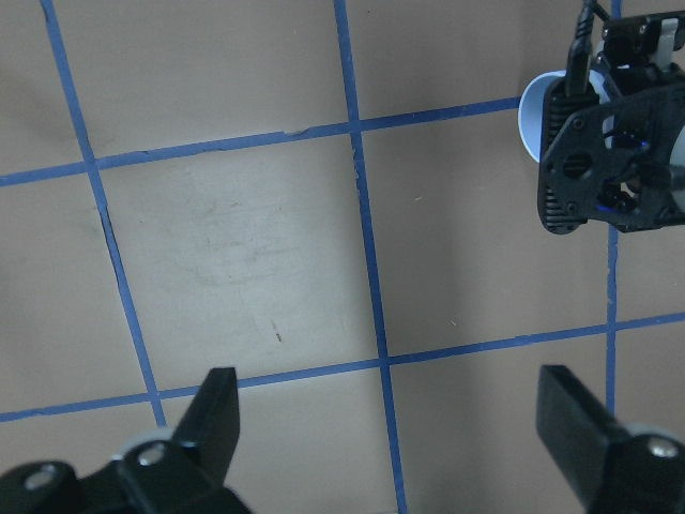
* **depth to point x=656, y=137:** 25 centimetres.
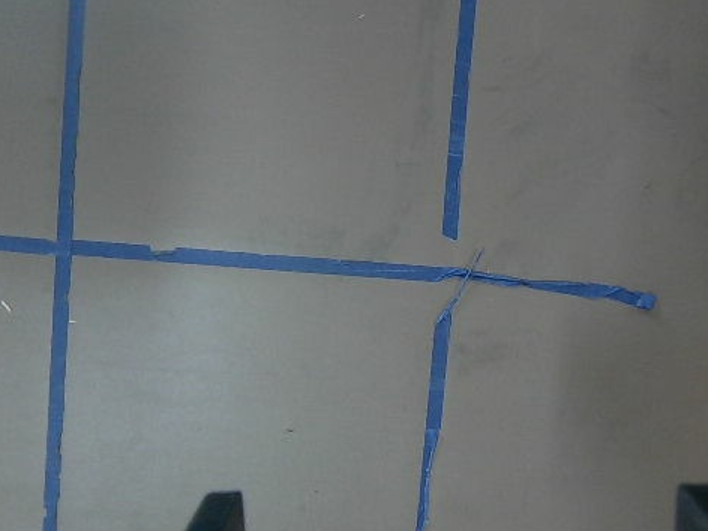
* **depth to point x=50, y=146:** 45 centimetres.
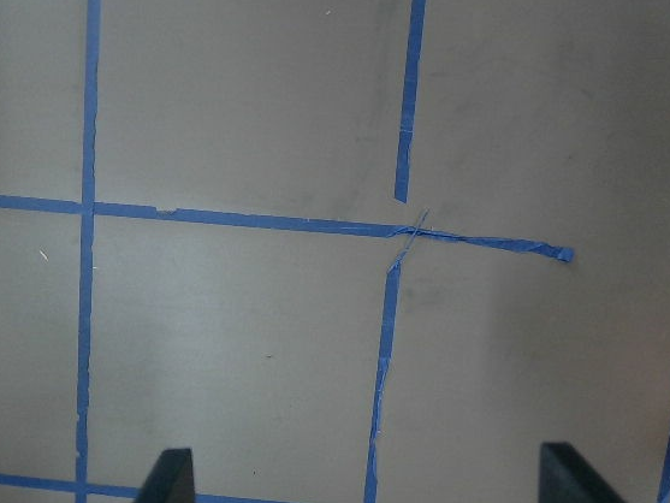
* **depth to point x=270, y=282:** 44 centimetres.
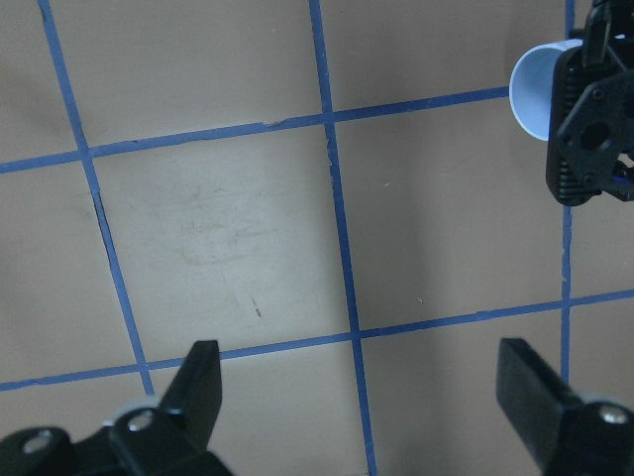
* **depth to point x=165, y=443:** 9 centimetres.
